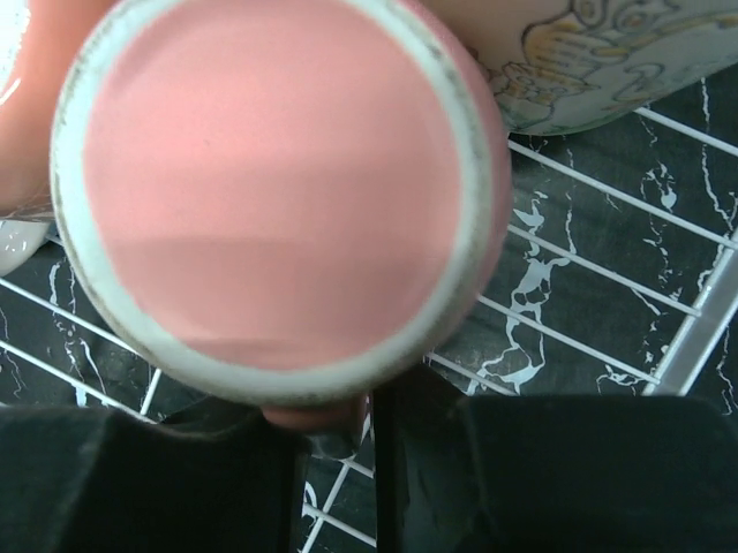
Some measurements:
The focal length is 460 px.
Can you tell if pixel column 504, row 77 is more than 70 millimeters away from the camera? Write 1 for yes and 0 for no. Answer: 1
Check which of pixel column 163, row 409 and pixel column 466, row 285 is farther from the camera. Answer: pixel column 163, row 409
I want the one farther from the camera, pixel column 502, row 50 or pixel column 682, row 114. Answer: pixel column 682, row 114
Measure pixel column 682, row 114 to pixel column 504, row 77, straight line. Answer: 136 millimeters
Work out how far pixel column 453, row 98 is from the camera's viewpoint. Answer: 57 millimeters
